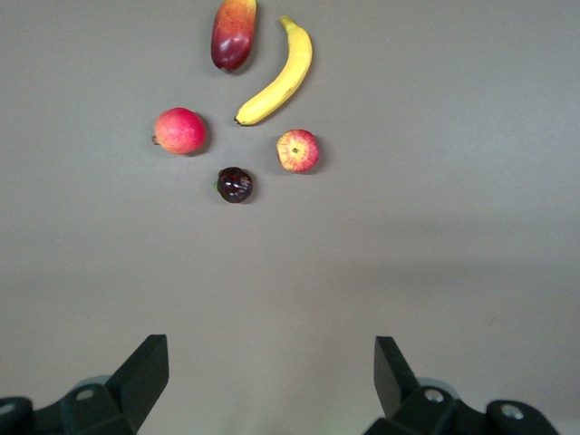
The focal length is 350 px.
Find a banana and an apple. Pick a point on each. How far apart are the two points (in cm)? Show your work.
Banana: at (260, 106), depth ≈ 57.1 cm
Apple: at (296, 147), depth ≈ 55.0 cm
Difference across the image ≈ 9.2 cm
Depth difference = 57.1 - 55.0 = 2.1 cm
Total distance = √(difference across the image² + depth difference²) = √(9.2² + 2.1²) = 9.4 cm
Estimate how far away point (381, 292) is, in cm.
63.4
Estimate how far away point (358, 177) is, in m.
0.611
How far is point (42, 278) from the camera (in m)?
0.667
